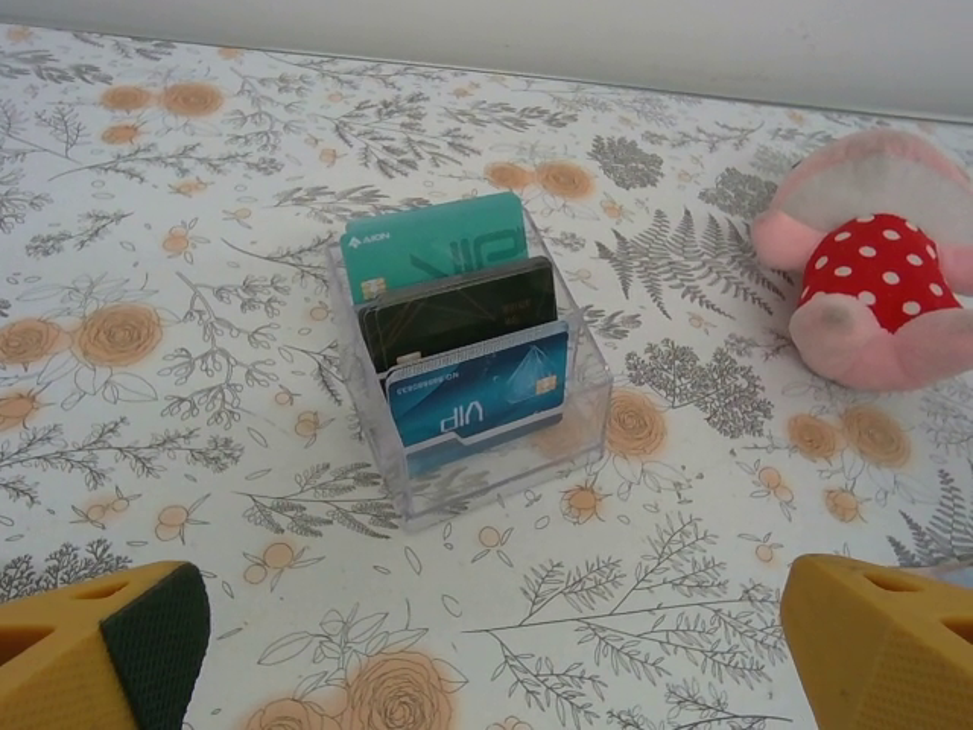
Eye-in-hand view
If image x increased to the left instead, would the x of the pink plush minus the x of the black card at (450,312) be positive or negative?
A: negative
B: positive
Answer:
A
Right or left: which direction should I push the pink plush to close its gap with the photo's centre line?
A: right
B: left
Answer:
B
